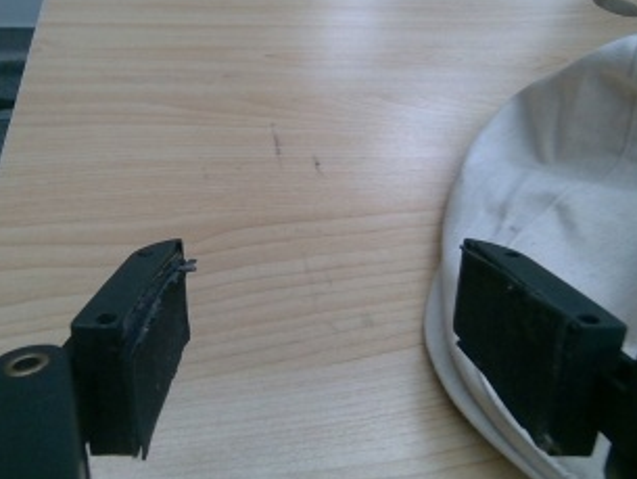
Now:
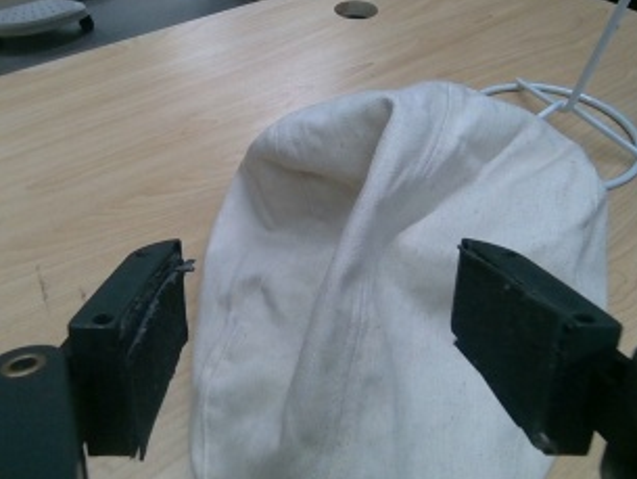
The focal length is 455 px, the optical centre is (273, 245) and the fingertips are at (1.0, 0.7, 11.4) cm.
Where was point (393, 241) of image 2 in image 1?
out of view
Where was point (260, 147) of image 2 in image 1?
[606, 57]
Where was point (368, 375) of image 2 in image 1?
out of view
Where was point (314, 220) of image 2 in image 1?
[623, 161]
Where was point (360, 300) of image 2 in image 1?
out of view
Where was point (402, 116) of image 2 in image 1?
out of view
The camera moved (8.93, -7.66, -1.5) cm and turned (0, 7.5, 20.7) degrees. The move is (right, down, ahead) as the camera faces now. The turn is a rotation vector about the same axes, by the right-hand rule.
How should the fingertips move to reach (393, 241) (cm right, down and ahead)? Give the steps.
Match in image 1: out of view, so can't triangulate
Depth ≈ 19.5 cm
Right of the camera = (x − centre x) × depth / focal length = (393 − 273) × 19.5 / 455 = 5.1 cm
Down from the camera = (y − centre y) × depth / focal length = (241 − 245) × 19.5 / 455 = -0.2 cm
Offset = (right, down, depth) − fingertips = (5.1, -0.2, 19.5) − (1.0, 0.7, 11.4) = (4.1, -0.9, 8.1) cm
Would closing now pinch that exact spot? no
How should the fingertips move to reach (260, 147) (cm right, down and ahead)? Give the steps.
Match in image 1: (606, 57)
Lens distortion: small
Without the rotation = (606, 57) rotated by (0, -7.5, -20.7) degrees = (444, -18)
Disparity in x = 444 − 260 = 184 px
Pixels from centre = 444 − 273 = 171 px
Depth = (focal length × move right − pixels from centre × move ahead) / disparity = (455 × 8.93 − 171 × (-1.5)) / 184 = (4063.15 − (-256.5)) / 184 = 4319.65 / 184 = 23.5 cm
Right of the camera = (x − centre x) × depth / focal length = (260 − 273) × 23.5 / 455 = -0.7 cm
Down from the camera = (y − centre y) × depth / focal length = (147 − 245) × 23.5 / 455 = -5.1 cm
Offset = (right, down, depth) − fingertips = (-0.7, -5.1, 23.5) − (1.0, 0.7, 11.4) = (-1.7, -5.8, 12.1) cm
Would closing now pinch that exact spot? no
